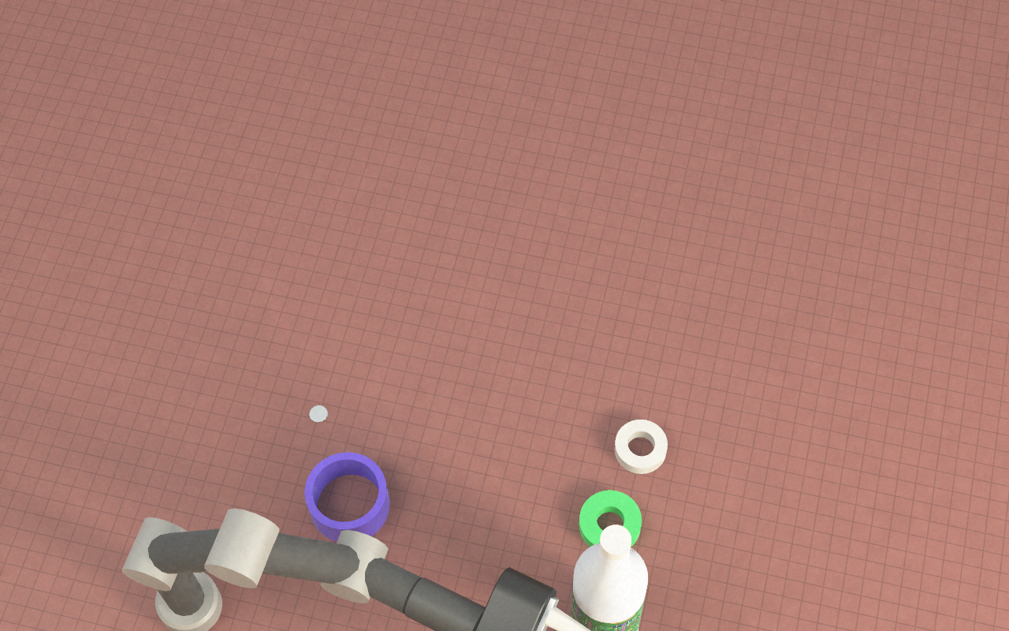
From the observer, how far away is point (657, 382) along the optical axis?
1952 mm

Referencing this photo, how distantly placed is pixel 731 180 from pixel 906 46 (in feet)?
1.066

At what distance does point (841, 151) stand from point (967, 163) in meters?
0.162

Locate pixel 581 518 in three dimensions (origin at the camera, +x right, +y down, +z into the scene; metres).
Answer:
(0.088, 0.233, 1.855)

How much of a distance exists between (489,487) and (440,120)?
52.0 cm

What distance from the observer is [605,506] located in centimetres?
186.1

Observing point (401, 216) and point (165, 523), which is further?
point (401, 216)

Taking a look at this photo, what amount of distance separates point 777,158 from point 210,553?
3.124 feet

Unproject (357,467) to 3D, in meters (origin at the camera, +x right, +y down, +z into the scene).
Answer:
(-0.171, 0.177, 1.880)

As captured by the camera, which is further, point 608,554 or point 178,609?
point 178,609

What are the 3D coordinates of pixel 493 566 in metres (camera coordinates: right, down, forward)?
(-0.013, 0.288, 1.851)

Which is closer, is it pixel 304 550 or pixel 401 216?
pixel 304 550

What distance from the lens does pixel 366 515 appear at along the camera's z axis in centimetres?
183.0

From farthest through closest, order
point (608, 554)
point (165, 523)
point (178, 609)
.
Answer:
point (178, 609), point (165, 523), point (608, 554)

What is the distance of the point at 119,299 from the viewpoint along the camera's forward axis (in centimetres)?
201.6

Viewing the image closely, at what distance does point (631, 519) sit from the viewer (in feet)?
6.082

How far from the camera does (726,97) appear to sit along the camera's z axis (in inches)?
84.18

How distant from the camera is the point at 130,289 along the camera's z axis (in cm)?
202.2

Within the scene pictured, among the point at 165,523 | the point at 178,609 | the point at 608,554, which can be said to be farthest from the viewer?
the point at 178,609

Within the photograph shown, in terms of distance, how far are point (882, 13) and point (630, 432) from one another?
723mm

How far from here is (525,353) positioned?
1.973 m

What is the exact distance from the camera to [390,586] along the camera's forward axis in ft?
5.388

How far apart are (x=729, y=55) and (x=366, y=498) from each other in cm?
78.0
